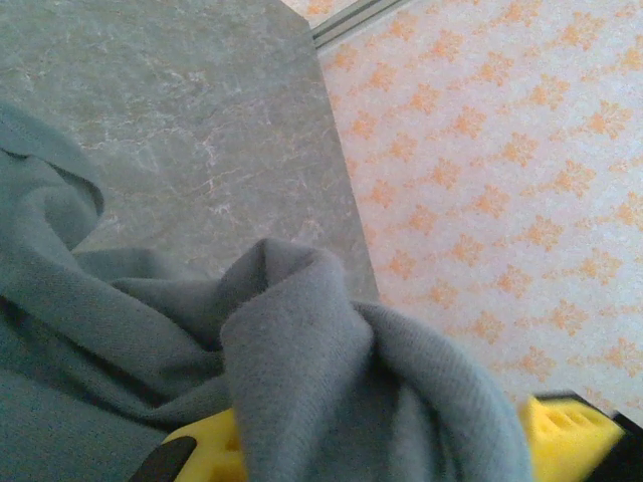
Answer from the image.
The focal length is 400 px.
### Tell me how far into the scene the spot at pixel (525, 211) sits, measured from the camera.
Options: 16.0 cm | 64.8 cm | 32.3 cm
64.8 cm

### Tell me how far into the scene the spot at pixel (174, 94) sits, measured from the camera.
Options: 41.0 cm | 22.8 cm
41.0 cm

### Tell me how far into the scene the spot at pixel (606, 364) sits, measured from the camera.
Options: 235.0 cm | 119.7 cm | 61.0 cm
61.0 cm

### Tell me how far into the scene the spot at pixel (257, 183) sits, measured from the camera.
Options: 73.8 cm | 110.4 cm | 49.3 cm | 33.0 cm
49.3 cm

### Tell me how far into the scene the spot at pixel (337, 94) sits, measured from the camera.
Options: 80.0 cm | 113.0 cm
80.0 cm

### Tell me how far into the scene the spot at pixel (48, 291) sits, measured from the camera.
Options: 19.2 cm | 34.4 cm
19.2 cm

